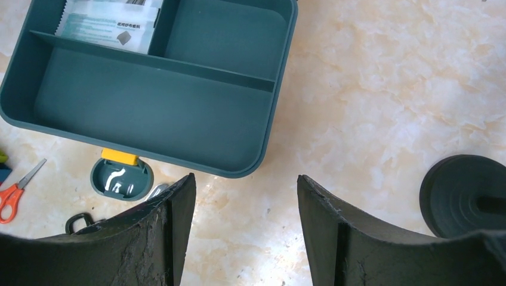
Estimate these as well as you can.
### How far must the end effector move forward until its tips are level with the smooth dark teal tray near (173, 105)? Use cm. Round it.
9

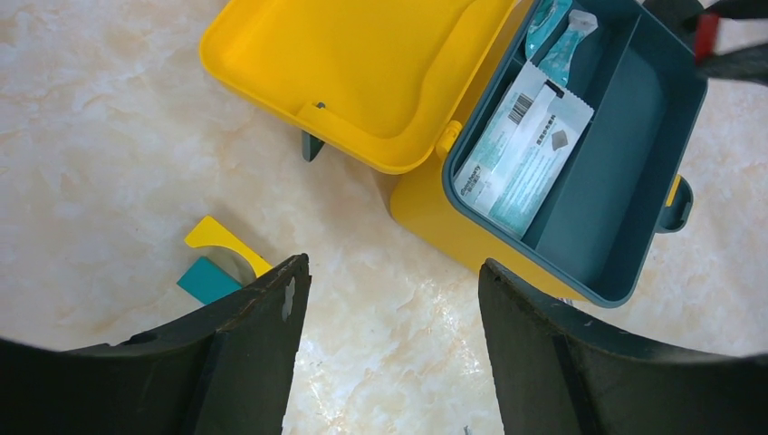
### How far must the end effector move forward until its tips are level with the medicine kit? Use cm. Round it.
17

